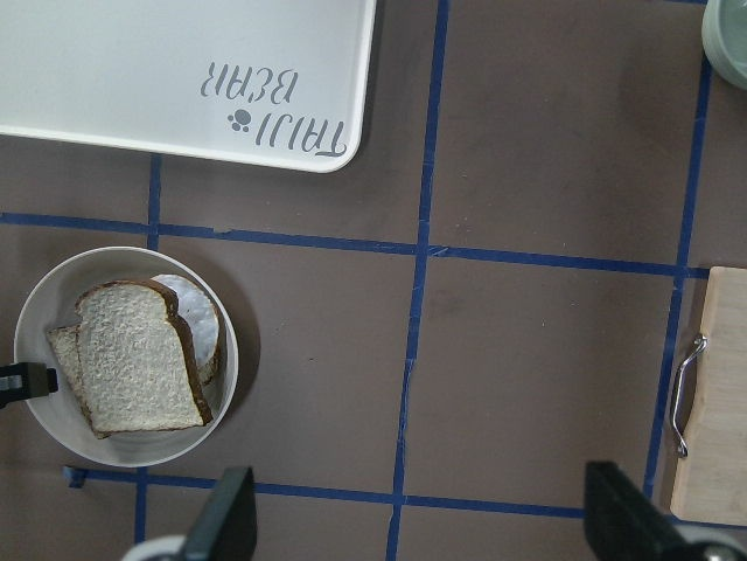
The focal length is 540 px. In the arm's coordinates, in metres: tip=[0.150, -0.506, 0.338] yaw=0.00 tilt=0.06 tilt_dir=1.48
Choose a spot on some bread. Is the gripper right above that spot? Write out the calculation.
Bread: at (133, 379)
Going straight down, the gripper lands at: (391, 331)
Error right in the picture ≈ -0.220 m
Error up in the picture ≈ -0.031 m
Picture right, in the arm's axes = (cos(yaw), sin(yaw)) = (cos(0.00), sin(0.00)) = (1.000, 0.000)
Picture up, in the arm's axes = (-sin(yaw), cos(yaw)) = (0.000, 1.000)
Move = error right × picture right + error up × picture up = -0.220 × (1.000, 0.000) + (-0.031) × (0.000, 1.000) = (-0.220, -0.031) m
New position = tip + move = (0.150, -0.506) + (-0.220, -0.031) = (-0.070, -0.537) m
Distance to move = √((-0.220)² + (-0.031)²) = 0.222 m
Lined up (within 0.02 m)? 0.222 ≥ 0.02, so no
